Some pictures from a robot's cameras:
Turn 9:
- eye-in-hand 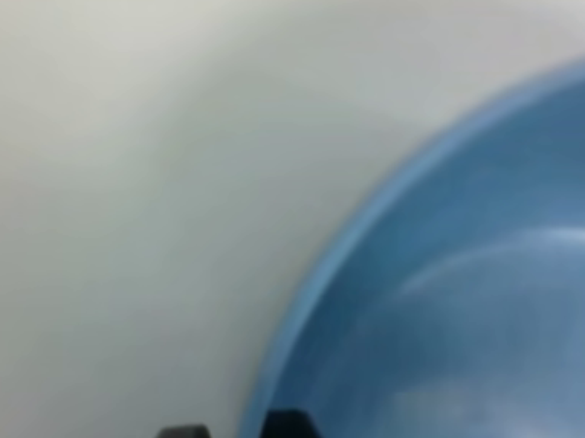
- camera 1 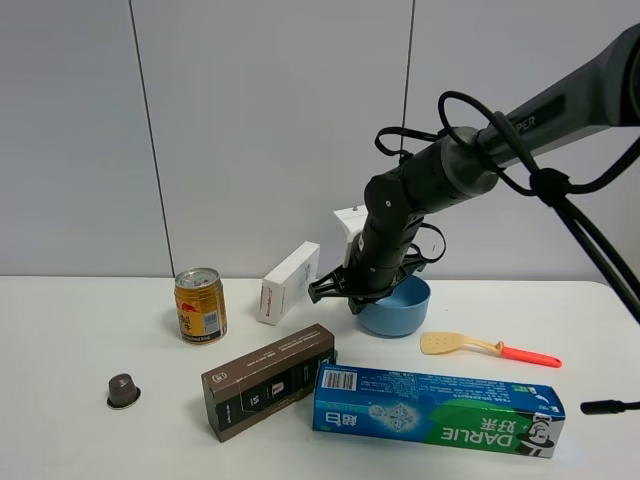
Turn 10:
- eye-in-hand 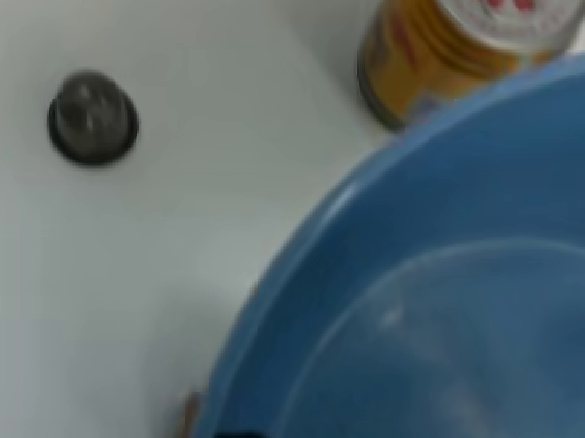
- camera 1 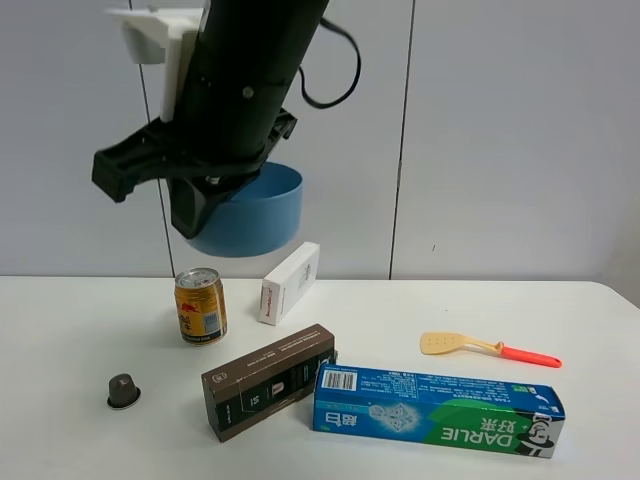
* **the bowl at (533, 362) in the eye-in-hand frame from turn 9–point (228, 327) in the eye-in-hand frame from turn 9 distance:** 2.0 inches
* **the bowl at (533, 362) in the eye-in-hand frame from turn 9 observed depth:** 6.2 inches
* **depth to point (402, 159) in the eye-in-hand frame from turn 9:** 6.4 inches
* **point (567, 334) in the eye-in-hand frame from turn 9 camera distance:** 6.2 inches
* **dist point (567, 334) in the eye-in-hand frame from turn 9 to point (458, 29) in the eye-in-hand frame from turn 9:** 2.3 inches
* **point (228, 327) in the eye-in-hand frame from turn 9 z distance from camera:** 6.3 inches
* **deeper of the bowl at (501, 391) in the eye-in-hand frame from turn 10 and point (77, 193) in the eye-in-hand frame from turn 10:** point (77, 193) in the eye-in-hand frame from turn 10
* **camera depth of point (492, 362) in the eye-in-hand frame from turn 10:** 6.2 inches
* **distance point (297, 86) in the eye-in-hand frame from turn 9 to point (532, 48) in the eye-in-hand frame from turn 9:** 1.8 inches
